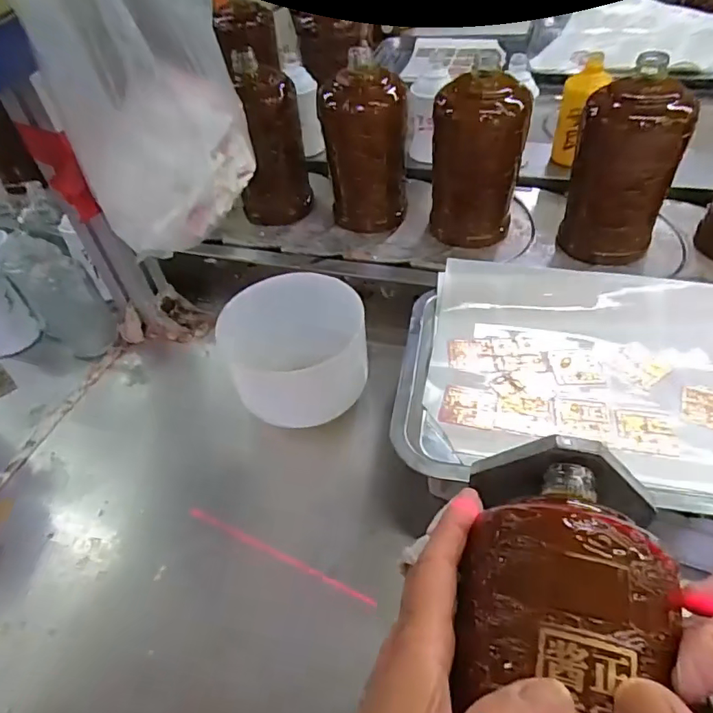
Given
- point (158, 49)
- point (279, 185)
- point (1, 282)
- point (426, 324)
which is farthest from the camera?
point (279, 185)

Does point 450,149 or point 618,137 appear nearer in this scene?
point 618,137

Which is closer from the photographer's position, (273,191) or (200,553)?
(200,553)

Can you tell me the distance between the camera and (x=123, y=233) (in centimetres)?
32.2

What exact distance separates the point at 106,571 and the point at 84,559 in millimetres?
24

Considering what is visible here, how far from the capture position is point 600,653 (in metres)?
0.185

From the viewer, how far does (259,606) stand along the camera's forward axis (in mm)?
327

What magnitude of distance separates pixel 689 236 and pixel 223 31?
2.137 ft

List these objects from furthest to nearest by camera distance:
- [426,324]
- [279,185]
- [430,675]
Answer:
1. [279,185]
2. [426,324]
3. [430,675]

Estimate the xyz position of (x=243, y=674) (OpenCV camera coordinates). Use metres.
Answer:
(-0.069, 0.194, 0.310)

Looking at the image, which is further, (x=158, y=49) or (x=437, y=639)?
(x=158, y=49)

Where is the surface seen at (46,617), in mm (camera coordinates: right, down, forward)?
(-213, 180, 348)

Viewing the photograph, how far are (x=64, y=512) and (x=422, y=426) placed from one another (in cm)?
28.7

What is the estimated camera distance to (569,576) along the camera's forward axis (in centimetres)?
19.6

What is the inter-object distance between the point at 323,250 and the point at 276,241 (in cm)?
6.2

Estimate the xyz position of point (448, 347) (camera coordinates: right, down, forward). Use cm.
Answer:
(7.8, -0.7, 42.5)

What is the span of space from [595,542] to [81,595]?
0.341m

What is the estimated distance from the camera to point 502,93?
48.0 cm

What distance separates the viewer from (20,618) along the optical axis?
13.65 inches

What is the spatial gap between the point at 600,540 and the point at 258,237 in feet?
1.645

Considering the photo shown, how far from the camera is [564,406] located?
1.238 feet

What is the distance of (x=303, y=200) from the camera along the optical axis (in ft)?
2.055

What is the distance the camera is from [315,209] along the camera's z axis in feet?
2.092
